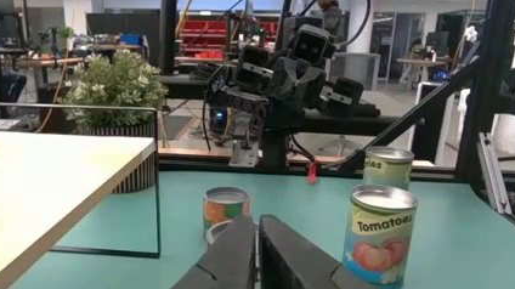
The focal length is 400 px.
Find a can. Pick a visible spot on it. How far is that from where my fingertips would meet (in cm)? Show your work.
Where the fingertips would meet: pixel (257, 231), depth ~ 11.0 cm
Can: pixel (383, 205), depth ~ 39.6 cm
Forward = object depth - fingertip depth = 39.6 - 11.0 = 28.6 cm
Right of the fingertips ~ 15.4 cm
Down from the fingertips ~ 2.4 cm
Distance = sqrt(forward**2 + right**2 + down**2) = sqrt(28.6**2 + 15.4**2 + 2.4**2) = 32.6 cm
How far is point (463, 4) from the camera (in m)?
4.146
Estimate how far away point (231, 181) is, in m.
0.738
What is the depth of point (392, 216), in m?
0.392
